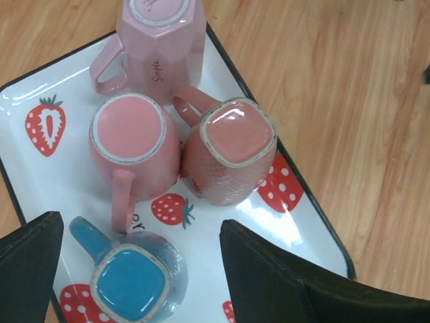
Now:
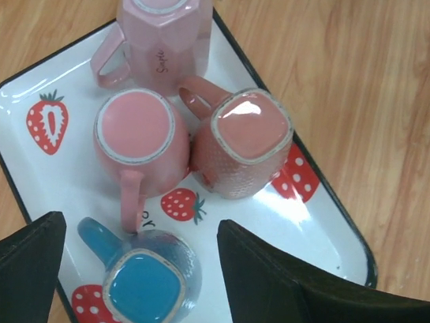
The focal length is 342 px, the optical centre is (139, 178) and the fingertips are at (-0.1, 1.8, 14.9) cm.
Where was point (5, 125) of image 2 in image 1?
[5, 126]
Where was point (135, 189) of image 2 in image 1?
[127, 189]
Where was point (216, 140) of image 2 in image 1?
[204, 144]
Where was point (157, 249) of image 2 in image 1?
[145, 246]
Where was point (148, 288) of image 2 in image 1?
[135, 282]
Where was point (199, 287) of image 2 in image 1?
[184, 288]
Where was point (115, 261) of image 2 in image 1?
[104, 255]
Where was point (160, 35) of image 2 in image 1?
[156, 45]
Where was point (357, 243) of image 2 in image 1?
[338, 252]
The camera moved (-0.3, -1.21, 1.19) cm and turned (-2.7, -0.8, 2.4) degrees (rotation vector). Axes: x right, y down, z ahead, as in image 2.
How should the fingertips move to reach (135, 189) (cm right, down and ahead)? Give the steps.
Same point in image 1: (127, 189)
Lens distortion: small
Corrected for the turn = (127, 189) rotated by (2.7, 0.8, -2.4) degrees = (132, 173)
Disparity in y = 173 - 189 = -16 px
Pixels from centre = 173 - 178 = -5 px
Depth = (focal length × move down - pixels from centre × move ahead) / disparity = (342 × (-1.21) - (-5) × 1.19) / (-16) = (-413.82 - (-5.95)) / (-16) = -407.87 / (-16) = 25.5 cm
Right of the camera = (x - centre x) × depth / focal length = (135 - 139) × 25.5 / 342 = -0.3 cm
Down from the camera = (y - centre y) × depth / focal length = (189 - 178) × 25.5 / 342 = 0.8 cm
From the fingertips = (right, down, depth) - fingertips = (-0.3, 0.8, 25.5) - (-0.1, 1.8, 14.9) = (-0.2, -1.0, 10.6) cm
Is that point where the fingertips would close? no
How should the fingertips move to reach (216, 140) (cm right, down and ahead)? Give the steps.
Same point in image 1: (204, 144)
Lens distortion: small
Corrected for the turn = (204, 144) rotated by (2.7, 0.8, -2.4) degrees = (208, 125)
Disparity in y = 125 - 140 = -15 px
Pixels from centre = 125 - 178 = -53 px
Depth = (focal length × move down - pixels from centre × move ahead) / disparity = (342 × (-1.21) - (-53) × 1.19) / (-15) = (-413.82 - (-63.07)) / (-15) = -350.75 / (-15) = 23.4 cm
Right of the camera = (x - centre x) × depth / focal length = (216 - 139) × 23.4 / 342 = 5.3 cm
Down from the camera = (y - centre y) × depth / focal length = (140 - 178) × 23.4 / 342 = -2.6 cm
From the fingertips = (right, down, depth) - fingertips = (5.3, -2.6, 23.4) - (-0.1, 1.8, 14.9) = (5.4, -4.4, 8.5) cm
Is that point where the fingertips would close? no
